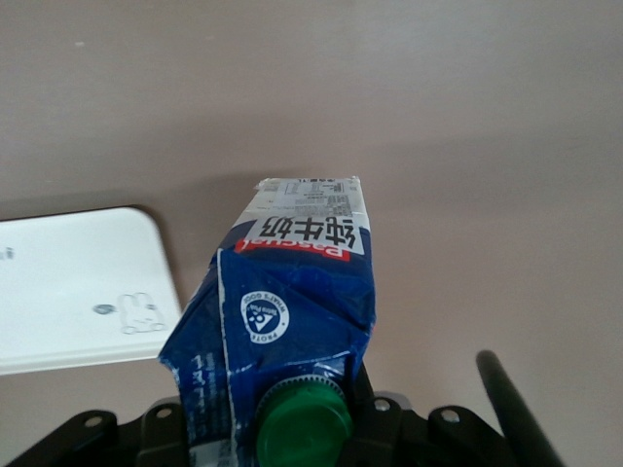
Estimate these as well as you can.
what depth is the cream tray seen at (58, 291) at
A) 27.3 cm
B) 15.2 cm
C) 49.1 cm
C) 49.1 cm
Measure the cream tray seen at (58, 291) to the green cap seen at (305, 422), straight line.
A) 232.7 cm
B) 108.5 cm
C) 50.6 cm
C) 50.6 cm
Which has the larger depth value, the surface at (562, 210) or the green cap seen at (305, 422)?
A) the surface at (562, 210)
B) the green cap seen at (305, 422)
A) the surface at (562, 210)
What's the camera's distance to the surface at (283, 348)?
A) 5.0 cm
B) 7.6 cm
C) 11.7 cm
C) 11.7 cm
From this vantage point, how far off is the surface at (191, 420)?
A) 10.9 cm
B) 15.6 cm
A) 10.9 cm
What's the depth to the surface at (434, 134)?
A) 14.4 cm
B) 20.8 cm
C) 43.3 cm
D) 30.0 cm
C) 43.3 cm
